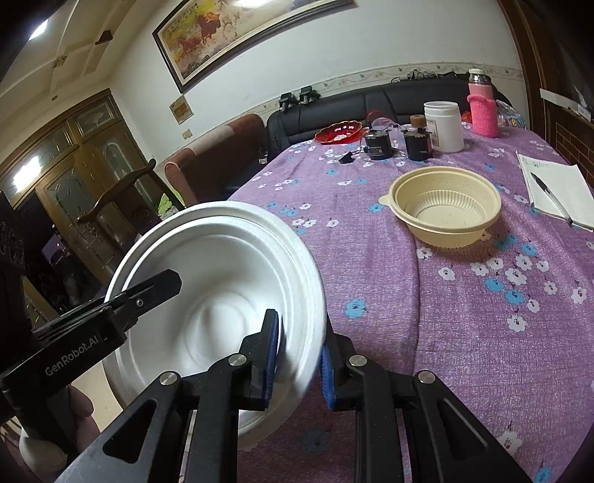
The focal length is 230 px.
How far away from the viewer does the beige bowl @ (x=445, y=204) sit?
269 mm
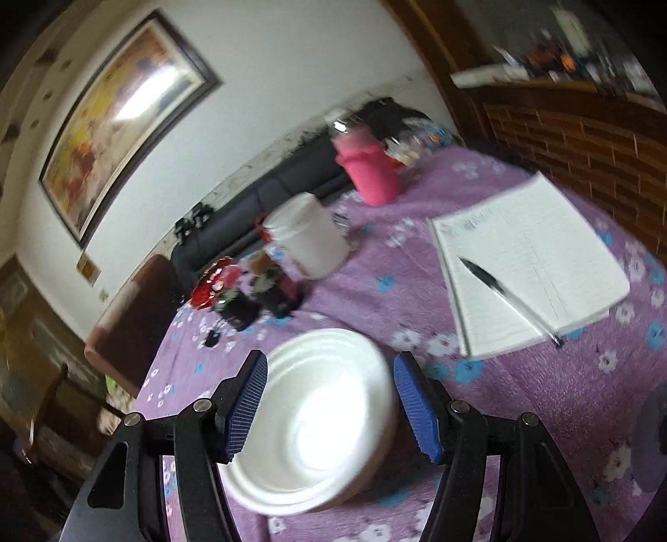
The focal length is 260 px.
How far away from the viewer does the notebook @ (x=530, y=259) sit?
189 mm
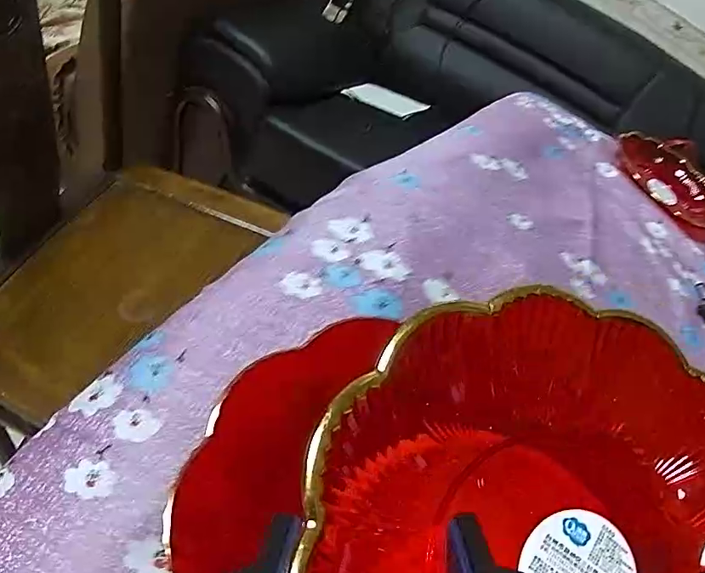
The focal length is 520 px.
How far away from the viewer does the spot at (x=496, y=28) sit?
1320 mm
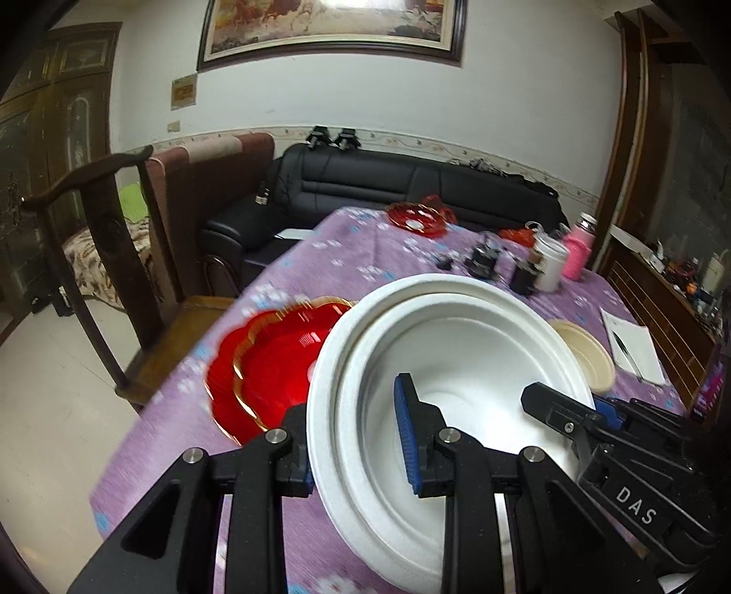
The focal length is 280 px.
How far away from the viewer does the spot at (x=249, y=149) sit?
1373 mm
